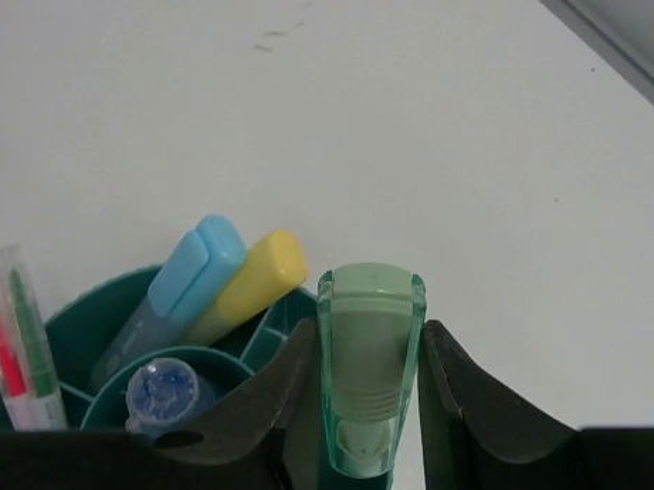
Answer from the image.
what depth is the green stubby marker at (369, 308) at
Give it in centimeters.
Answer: The green stubby marker at (369, 308) sits about 12.9cm away.
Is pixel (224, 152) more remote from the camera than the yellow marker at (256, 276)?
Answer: Yes.
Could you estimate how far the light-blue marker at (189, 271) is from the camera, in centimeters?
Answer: Roughly 20.8cm.
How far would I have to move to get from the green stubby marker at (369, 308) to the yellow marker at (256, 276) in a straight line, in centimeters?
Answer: 8.6cm or so.
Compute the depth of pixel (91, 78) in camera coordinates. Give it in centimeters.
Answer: About 38.8cm from the camera.
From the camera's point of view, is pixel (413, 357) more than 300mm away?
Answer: No.
